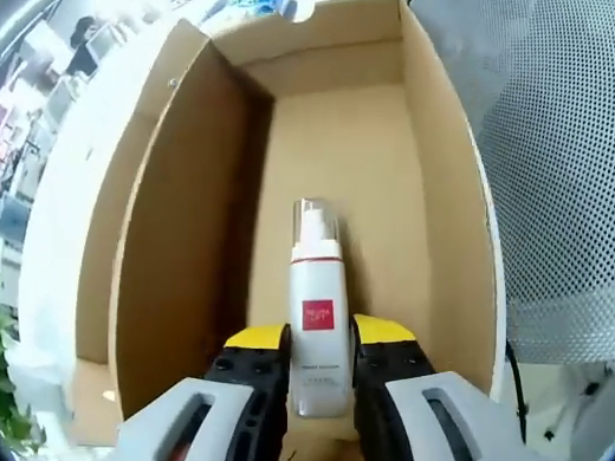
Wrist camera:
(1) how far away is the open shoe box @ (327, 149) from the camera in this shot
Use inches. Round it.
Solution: Approximately 8 in.
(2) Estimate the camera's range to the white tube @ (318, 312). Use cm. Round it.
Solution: It's 11 cm away.
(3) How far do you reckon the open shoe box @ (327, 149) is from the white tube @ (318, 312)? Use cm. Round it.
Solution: Around 13 cm.
